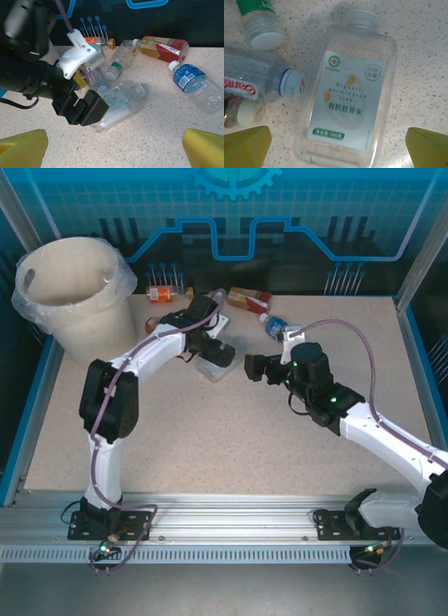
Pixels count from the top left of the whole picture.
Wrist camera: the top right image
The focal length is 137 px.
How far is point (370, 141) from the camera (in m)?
0.127
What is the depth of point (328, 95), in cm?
13.0
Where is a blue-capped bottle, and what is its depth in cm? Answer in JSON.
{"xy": [269, 82], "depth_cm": 13.8}
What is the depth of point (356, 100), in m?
0.130
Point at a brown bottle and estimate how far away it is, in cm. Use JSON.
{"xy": [240, 113], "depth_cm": 14.9}
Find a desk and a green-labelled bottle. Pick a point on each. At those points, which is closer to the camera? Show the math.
Desk: at (420, 52), depth ≈ 18.3 cm
Green-labelled bottle: at (259, 17), depth ≈ 14.2 cm
Comparison: 14.2 < 18.3
Answer: green-labelled bottle
